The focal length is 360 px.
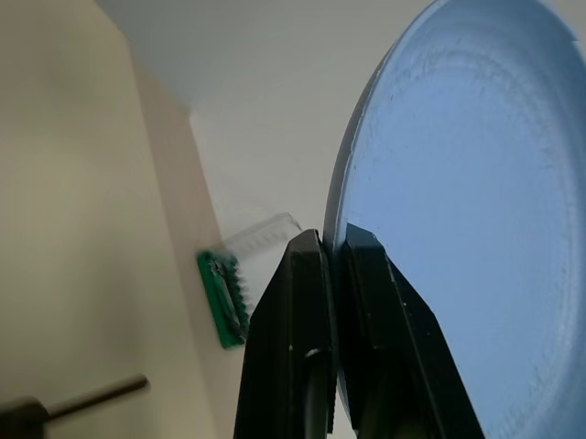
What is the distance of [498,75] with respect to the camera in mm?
152

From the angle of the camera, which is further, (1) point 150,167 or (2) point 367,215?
(1) point 150,167

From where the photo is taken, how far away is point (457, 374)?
0.060m

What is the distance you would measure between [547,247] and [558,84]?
3.06 inches

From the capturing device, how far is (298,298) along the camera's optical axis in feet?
0.218

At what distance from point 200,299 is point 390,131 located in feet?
1.451

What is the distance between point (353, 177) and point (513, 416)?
14.0 centimetres

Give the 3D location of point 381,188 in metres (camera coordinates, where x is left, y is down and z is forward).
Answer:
(-0.031, -0.010, 0.120)

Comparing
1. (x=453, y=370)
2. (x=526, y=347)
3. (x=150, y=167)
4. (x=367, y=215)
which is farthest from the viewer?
(x=150, y=167)

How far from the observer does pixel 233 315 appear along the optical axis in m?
0.550

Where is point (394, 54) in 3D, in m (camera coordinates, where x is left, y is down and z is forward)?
(-0.027, -0.043, 0.092)

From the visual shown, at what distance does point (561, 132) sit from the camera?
0.175 m

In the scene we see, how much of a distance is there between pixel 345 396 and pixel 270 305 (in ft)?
0.078

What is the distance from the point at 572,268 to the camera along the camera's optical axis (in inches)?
7.23

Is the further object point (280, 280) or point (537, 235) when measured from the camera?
point (537, 235)

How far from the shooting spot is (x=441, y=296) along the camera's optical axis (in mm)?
134

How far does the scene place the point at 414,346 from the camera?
62 millimetres

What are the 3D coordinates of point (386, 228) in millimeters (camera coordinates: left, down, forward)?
(-33, 3, 120)

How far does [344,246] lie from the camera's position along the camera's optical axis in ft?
0.265

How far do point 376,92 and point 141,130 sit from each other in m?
0.509

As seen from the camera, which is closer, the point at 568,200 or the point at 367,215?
the point at 367,215

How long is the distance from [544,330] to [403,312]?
0.151 metres

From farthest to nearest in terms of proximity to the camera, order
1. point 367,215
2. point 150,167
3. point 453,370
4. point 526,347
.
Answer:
point 150,167, point 526,347, point 367,215, point 453,370
